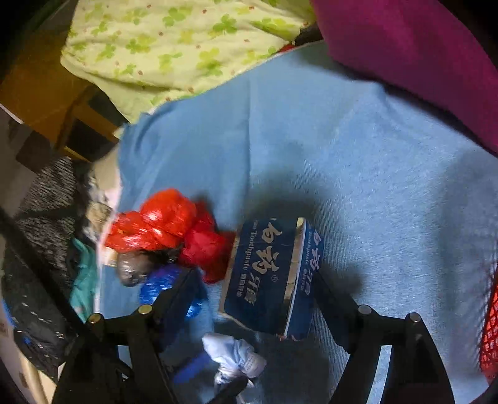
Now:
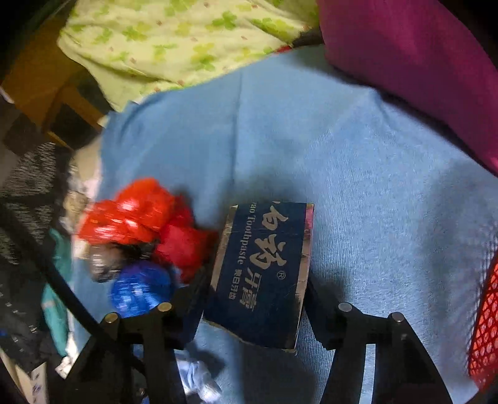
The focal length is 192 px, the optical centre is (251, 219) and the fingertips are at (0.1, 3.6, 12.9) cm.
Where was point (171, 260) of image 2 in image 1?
[196, 262]
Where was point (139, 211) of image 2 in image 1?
[162, 220]
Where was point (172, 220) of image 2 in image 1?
[194, 225]
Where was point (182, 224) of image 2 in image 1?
[204, 229]
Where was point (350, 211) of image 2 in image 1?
[360, 208]
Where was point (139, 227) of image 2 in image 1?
[164, 235]
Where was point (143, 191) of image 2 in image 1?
[165, 201]
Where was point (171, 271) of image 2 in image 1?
[197, 272]
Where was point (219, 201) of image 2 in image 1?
[237, 205]
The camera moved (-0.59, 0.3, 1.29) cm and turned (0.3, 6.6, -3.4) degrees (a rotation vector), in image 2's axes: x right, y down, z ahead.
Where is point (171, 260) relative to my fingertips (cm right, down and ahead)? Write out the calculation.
In image 1: (196, 262)
Lens distortion: small
Corrected for the turn = (196, 262) rotated by (-0.3, -6.6, 3.4) degrees = (168, 261)
Shift in x = 168 − 171 = -3 px, too small to triangulate
Depth by eye ≈ 15.5 cm
Right of the camera ≈ -7.1 cm
Down from the camera ≈ 3.6 cm
Offset = (right, down, depth) − fingertips = (-7.1, 3.6, 15.5) − (0.1, 3.6, 12.9) = (-7.2, 0.0, 2.6) cm
Would closing now pinch that exact spot? no
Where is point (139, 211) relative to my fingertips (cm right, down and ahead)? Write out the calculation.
In image 1: (162, 220)
Lens distortion: too large to triangulate
Depth by eye ≈ 13.9 cm
Right of the camera ≈ -9.4 cm
Down from the camera ≈ -0.7 cm
Offset = (right, down, depth) − fingertips = (-9.4, -0.7, 13.9) − (0.1, 3.6, 12.9) = (-9.5, -4.3, 1.0) cm
Would closing now pinch that exact spot? no
